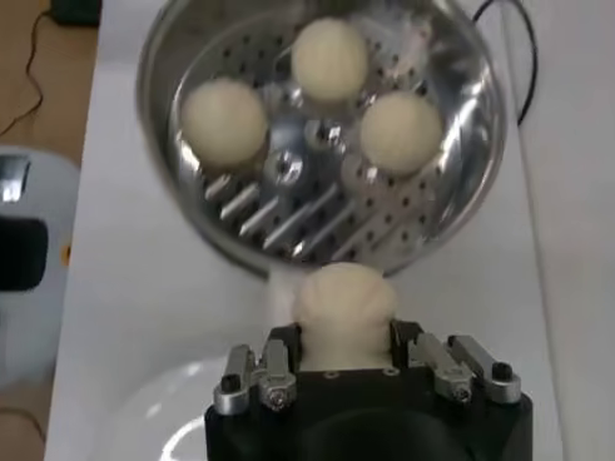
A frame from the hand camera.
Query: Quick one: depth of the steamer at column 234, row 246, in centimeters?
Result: 32.3cm.
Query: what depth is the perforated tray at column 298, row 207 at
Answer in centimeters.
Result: 38.2cm.
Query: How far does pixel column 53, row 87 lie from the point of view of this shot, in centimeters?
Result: 133.0cm.
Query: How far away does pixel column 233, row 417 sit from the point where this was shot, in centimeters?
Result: 14.0cm.
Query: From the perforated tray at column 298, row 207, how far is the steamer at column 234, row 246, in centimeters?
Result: 8.3cm.
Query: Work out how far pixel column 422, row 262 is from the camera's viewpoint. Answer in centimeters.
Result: 53.7cm.
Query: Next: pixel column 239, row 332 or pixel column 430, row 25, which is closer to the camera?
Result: Pixel column 430, row 25.
